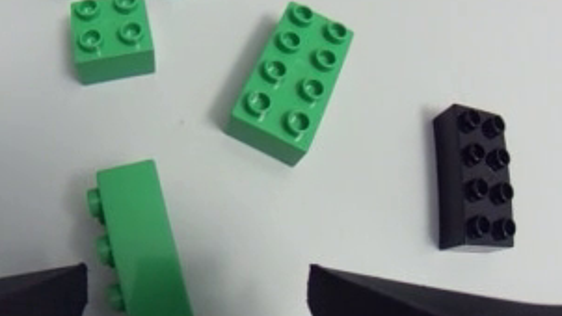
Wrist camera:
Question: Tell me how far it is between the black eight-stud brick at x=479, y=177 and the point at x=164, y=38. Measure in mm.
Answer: 149 mm

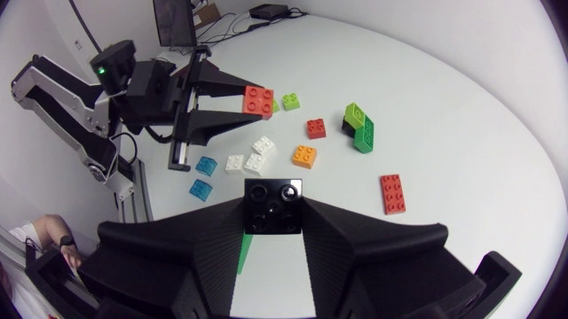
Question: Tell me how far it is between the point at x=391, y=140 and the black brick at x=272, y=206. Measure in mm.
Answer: 307 mm

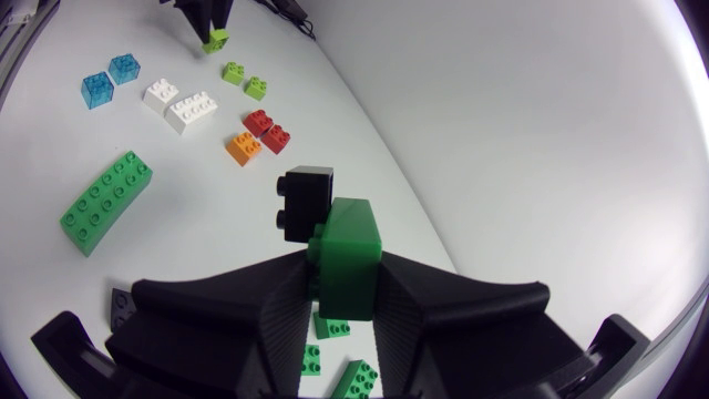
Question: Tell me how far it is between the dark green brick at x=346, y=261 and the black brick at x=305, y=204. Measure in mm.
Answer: 38 mm

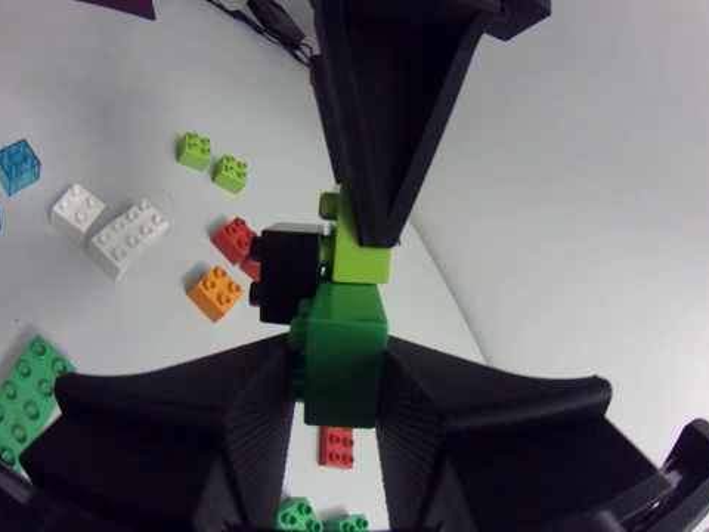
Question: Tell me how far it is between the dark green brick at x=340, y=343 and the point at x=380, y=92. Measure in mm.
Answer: 67 mm

